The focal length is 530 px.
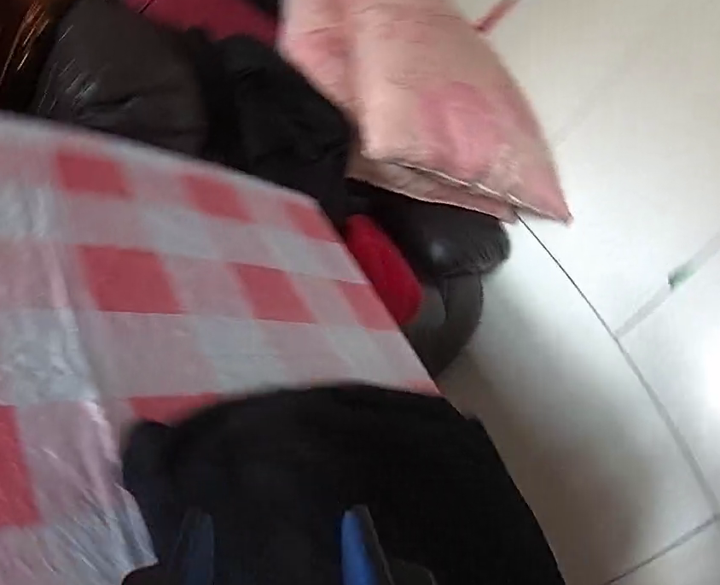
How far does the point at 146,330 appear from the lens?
0.236 meters

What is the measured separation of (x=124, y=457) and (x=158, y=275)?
12.2 centimetres

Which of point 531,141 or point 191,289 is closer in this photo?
point 191,289

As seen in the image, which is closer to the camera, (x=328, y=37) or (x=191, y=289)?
(x=191, y=289)

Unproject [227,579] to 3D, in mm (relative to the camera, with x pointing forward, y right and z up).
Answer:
(153, -43, -95)

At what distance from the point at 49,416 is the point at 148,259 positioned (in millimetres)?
129

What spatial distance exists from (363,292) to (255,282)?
123mm

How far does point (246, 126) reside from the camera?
669 millimetres

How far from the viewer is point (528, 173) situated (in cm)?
94.0

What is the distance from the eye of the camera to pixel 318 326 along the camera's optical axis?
0.346m

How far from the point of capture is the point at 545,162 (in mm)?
982

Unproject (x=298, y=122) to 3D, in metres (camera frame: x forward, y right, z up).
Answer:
(0.704, -0.078, 0.238)

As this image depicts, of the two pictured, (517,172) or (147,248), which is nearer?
(147,248)

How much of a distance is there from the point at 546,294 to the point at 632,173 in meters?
0.323

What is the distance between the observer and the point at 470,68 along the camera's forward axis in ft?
2.805

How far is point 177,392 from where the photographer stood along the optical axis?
0.221 metres

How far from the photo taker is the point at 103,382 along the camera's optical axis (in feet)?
0.647
